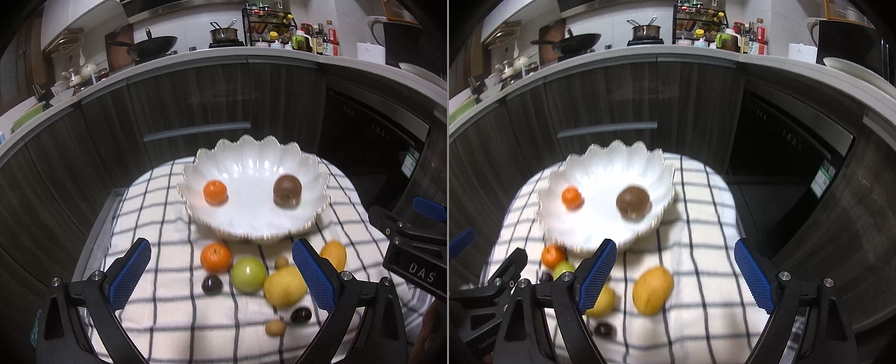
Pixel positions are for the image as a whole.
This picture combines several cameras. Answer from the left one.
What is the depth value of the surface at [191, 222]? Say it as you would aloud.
Three hundred twenty-six millimetres
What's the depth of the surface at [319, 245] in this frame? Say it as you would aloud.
Two hundred fifty-five millimetres
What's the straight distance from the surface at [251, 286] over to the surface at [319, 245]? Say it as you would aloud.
One hundred forty-seven millimetres
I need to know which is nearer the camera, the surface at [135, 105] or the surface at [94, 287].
The surface at [94, 287]
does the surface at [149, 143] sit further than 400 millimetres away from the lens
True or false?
True
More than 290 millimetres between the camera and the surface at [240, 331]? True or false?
False
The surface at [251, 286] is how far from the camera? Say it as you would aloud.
One hundred ninety-seven millimetres
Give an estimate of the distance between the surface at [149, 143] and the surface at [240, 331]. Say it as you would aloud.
Nine hundred fifty-four millimetres
